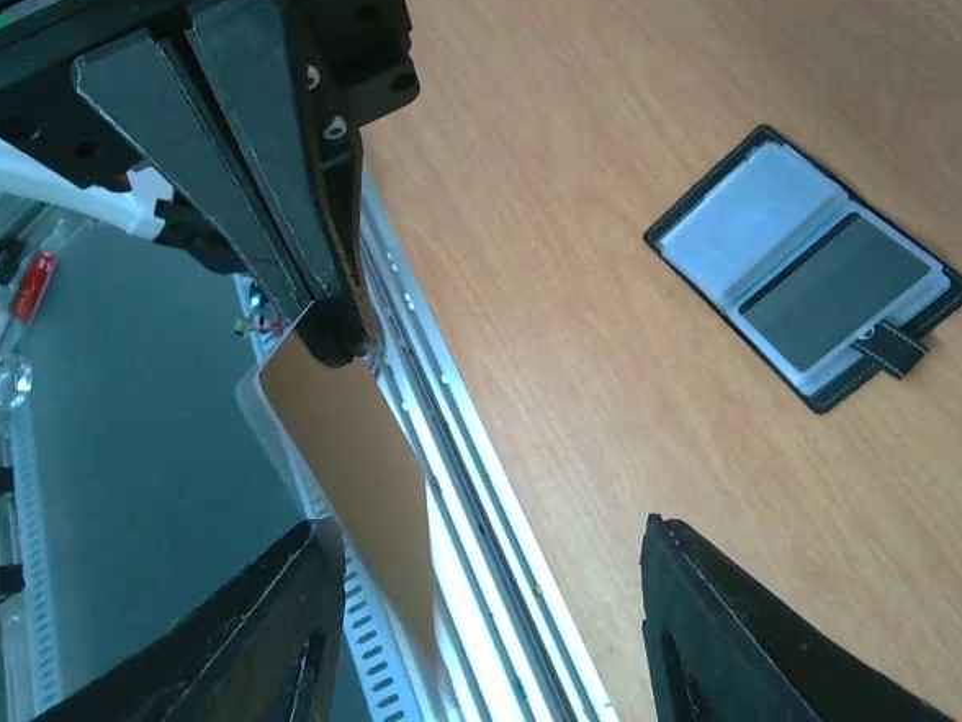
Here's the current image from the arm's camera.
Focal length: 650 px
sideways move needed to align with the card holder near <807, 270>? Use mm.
Right: 180 mm

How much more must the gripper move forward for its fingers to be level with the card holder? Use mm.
273 mm

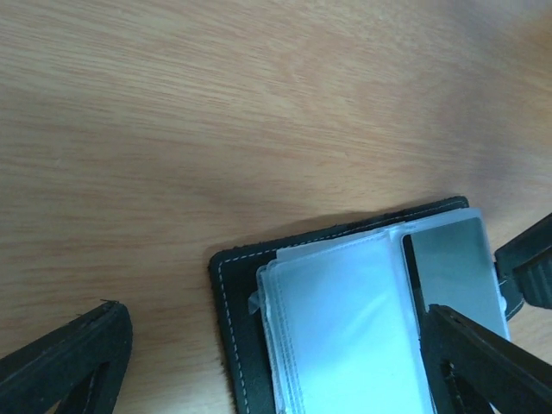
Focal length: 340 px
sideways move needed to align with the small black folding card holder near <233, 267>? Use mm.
Left: 15 mm

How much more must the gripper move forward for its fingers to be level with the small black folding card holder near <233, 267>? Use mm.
23 mm

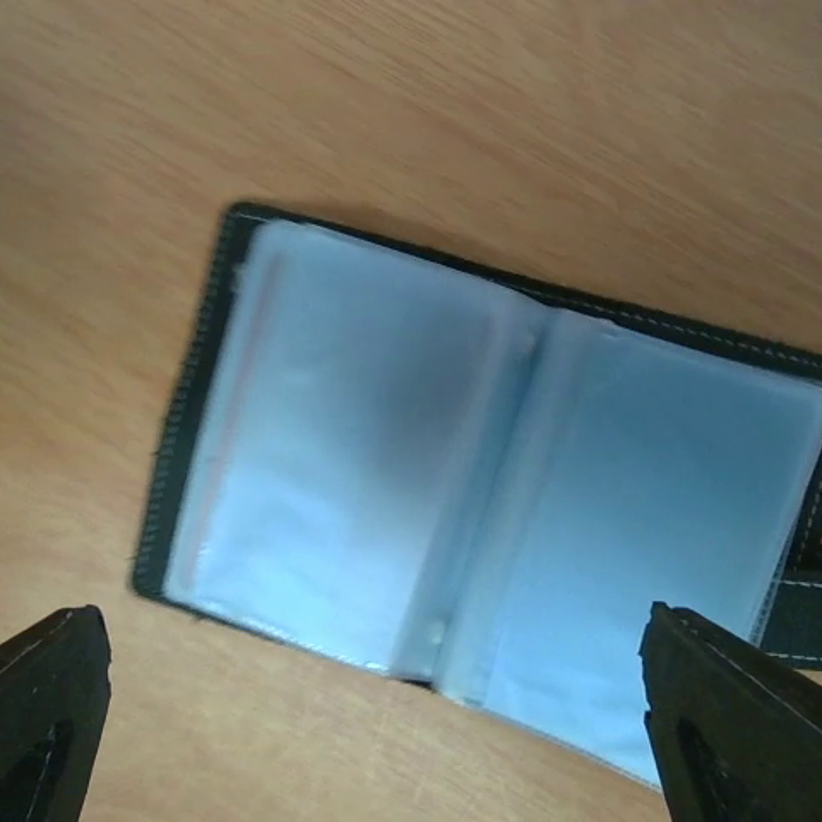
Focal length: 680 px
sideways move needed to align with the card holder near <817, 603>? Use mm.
Right: 96 mm

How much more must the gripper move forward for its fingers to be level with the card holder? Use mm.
41 mm

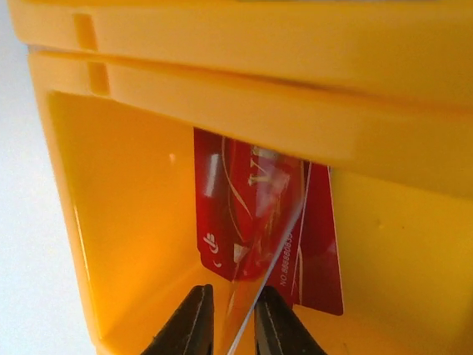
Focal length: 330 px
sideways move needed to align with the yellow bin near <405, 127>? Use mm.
Right: 22 mm

